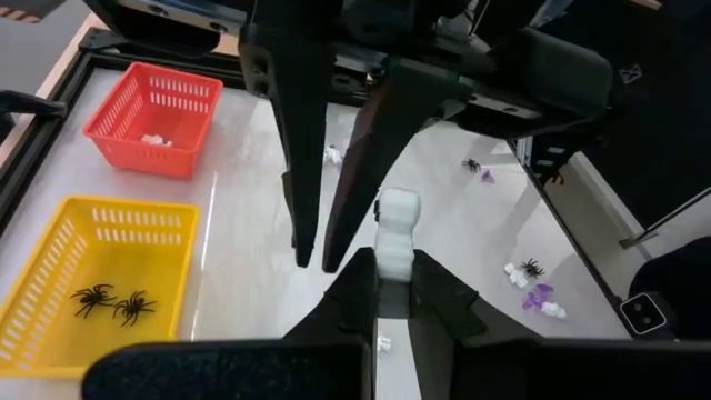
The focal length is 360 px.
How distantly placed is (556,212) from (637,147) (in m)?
2.179

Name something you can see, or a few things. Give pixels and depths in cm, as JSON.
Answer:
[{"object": "orange basket", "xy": [151, 117], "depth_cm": 48.5}, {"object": "yellow basket", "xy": [97, 277], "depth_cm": 32.9}]

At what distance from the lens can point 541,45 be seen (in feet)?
0.407

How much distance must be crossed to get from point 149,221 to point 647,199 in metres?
2.730

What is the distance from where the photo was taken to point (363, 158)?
128mm

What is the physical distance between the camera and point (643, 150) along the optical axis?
7.203ft

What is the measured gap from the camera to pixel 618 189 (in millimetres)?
2373

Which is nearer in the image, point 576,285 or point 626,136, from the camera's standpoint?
point 576,285

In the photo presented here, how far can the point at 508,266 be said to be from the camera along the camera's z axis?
1.612 ft

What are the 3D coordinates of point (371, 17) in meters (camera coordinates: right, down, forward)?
(0.004, -0.059, 0.113)

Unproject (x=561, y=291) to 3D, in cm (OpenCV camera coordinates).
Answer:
(28.1, 12.2, 49.5)

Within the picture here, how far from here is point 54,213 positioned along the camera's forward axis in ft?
0.992

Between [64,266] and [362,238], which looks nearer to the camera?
[64,266]

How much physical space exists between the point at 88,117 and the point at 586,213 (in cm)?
254.0

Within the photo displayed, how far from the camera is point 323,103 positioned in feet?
0.397

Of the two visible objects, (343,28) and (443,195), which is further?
(443,195)

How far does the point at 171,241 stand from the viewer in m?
0.363

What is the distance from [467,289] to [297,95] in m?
0.080
